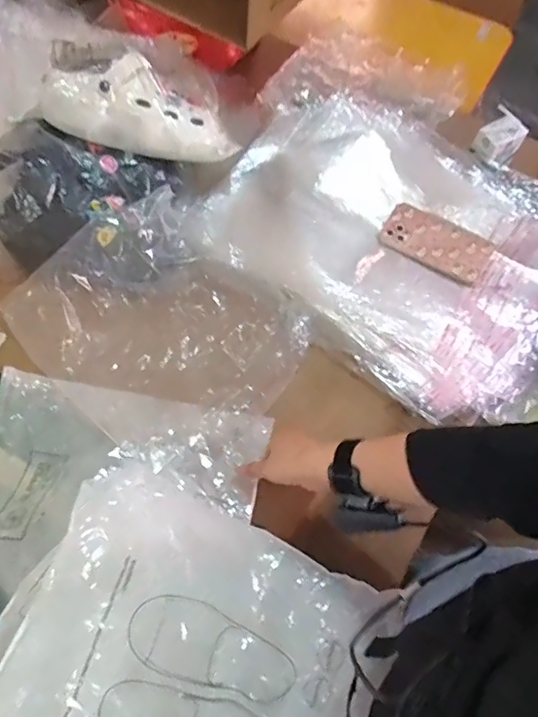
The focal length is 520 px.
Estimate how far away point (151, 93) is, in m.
0.71
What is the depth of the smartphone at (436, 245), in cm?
78.0
